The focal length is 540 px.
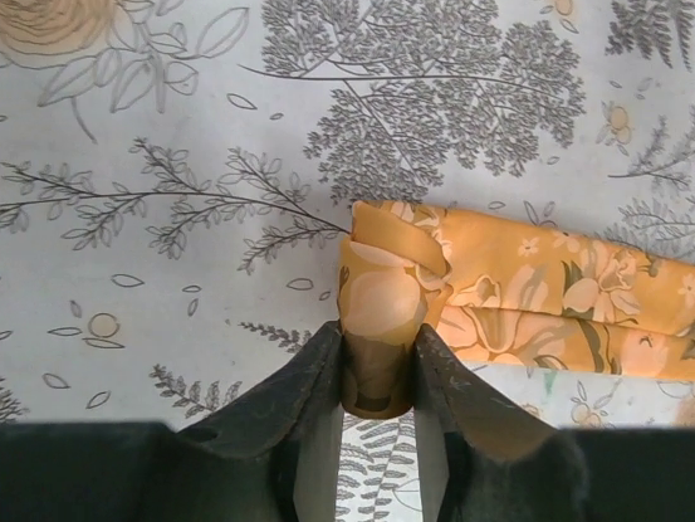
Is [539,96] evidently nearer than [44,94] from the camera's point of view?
No

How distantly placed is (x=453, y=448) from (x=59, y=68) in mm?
143

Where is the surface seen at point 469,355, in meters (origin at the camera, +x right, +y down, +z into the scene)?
(0.045, 0.035, 0.197)

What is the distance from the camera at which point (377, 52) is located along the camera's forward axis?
181mm

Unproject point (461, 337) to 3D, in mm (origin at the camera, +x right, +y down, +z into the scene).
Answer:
(42, 28, 193)

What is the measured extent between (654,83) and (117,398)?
9.61 inches

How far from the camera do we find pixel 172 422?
0.17 metres

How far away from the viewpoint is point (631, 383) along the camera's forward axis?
0.782 ft

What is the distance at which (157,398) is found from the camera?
0.17 meters

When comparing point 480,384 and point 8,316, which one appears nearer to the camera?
point 480,384

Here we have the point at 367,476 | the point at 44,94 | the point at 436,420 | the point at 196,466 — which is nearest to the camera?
the point at 196,466

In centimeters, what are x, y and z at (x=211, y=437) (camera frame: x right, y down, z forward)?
(-1.8, 2.4, 7.4)

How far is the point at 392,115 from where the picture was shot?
185 millimetres

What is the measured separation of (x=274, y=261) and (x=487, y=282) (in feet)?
0.25

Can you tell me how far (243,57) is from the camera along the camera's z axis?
16.6 centimetres

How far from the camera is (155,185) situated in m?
0.16

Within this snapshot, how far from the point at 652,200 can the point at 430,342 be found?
0.17 m

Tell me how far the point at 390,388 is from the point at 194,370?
6.8 centimetres

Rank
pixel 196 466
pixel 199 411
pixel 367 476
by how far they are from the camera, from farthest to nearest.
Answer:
1. pixel 367 476
2. pixel 199 411
3. pixel 196 466

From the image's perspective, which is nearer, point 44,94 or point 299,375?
point 299,375

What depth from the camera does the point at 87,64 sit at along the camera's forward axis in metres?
0.15

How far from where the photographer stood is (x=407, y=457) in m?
0.20

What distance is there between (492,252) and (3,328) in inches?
5.92
